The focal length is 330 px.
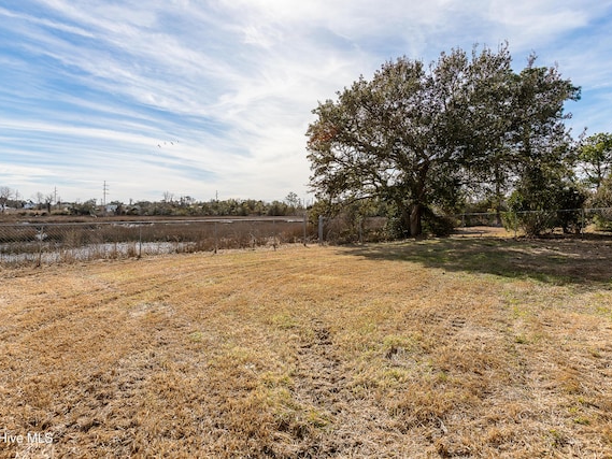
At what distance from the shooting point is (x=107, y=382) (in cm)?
279

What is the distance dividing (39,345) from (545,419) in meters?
4.71

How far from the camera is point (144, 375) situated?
292 cm

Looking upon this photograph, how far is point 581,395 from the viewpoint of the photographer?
2622 mm

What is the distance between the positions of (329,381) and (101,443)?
175 centimetres

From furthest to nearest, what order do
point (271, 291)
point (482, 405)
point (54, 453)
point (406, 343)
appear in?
point (271, 291) > point (406, 343) > point (482, 405) > point (54, 453)

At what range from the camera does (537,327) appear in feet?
13.4

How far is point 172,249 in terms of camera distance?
1182 centimetres

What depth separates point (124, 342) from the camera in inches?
142

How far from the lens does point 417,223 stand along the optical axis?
17.4 meters

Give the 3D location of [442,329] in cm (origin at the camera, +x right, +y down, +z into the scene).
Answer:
(167, 123, 404)

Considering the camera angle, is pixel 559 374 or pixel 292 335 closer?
pixel 559 374

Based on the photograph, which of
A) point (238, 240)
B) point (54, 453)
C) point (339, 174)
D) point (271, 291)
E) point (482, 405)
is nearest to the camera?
point (54, 453)

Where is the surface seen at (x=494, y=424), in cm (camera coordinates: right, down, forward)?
(131, 135, 230)

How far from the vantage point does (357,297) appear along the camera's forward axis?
555cm

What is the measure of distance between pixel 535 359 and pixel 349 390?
193cm

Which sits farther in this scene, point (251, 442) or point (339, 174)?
point (339, 174)

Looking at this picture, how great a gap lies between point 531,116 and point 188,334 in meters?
15.7

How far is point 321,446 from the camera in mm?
2133

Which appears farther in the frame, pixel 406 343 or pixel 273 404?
pixel 406 343

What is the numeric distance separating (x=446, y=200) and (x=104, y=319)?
46.7 feet

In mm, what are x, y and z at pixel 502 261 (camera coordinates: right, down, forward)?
(5424, 891, 9145)

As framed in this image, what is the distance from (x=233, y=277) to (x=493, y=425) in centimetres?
565
